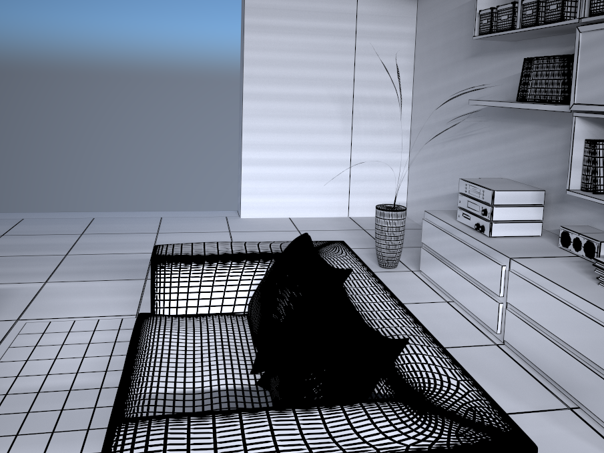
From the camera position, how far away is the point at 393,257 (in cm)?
417

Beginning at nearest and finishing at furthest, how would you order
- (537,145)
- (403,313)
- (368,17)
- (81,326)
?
(403,313)
(81,326)
(537,145)
(368,17)

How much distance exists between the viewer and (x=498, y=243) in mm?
3229

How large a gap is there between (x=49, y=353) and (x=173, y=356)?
0.99 m

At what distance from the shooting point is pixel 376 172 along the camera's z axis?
19.0 ft

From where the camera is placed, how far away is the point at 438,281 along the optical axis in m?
3.79

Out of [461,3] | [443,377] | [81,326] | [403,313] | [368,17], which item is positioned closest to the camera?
[443,377]

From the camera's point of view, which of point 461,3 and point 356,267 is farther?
point 461,3

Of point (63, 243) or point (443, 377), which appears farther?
point (63, 243)

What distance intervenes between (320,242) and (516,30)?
175 centimetres

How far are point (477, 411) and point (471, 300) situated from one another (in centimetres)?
205

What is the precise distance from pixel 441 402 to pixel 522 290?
1585mm

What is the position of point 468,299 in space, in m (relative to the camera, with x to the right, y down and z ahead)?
(0.95, 0.41, 3.38)

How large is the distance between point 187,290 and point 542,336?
158cm

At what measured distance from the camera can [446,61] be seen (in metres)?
4.89

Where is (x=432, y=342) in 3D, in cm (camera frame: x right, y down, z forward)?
(37, 33, 173)

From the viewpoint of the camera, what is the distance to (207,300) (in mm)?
2547

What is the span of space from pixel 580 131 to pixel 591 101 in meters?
0.21

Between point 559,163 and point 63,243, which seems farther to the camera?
point 63,243

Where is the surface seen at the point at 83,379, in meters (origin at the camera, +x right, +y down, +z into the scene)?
(-0.92, 0.64, 2.61)

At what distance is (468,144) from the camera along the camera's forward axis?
4.55 metres

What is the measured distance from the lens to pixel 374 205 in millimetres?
5878

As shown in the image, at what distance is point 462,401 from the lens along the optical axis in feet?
4.66
